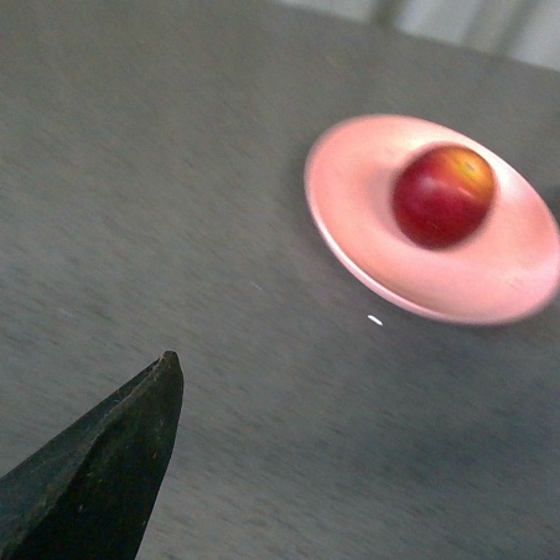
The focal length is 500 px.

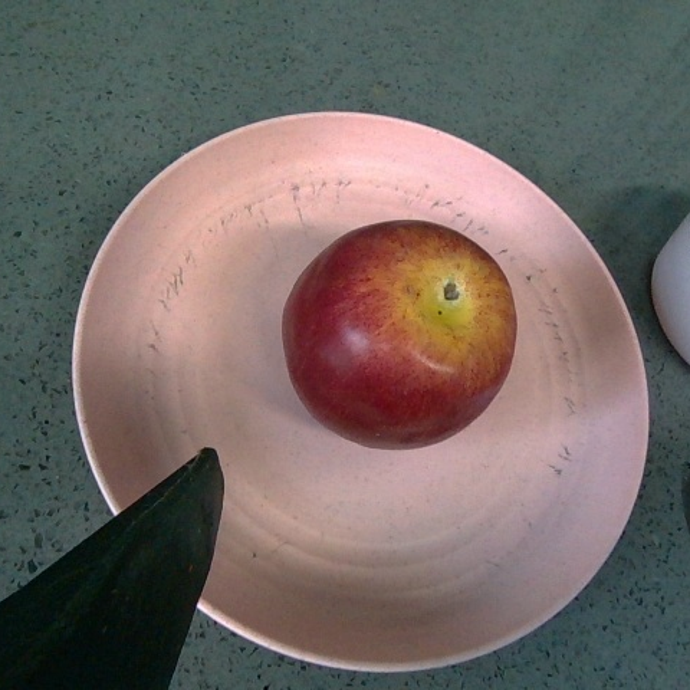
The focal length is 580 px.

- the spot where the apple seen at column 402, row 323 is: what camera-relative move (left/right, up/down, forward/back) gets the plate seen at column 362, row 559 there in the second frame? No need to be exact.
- Right 1 centimetre, up 8 centimetres, back 4 centimetres
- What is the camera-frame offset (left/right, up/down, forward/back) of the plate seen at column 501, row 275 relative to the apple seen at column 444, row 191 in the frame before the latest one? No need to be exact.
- Right 6 centimetres, down 6 centimetres, forward 5 centimetres
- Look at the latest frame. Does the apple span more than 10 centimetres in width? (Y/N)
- N
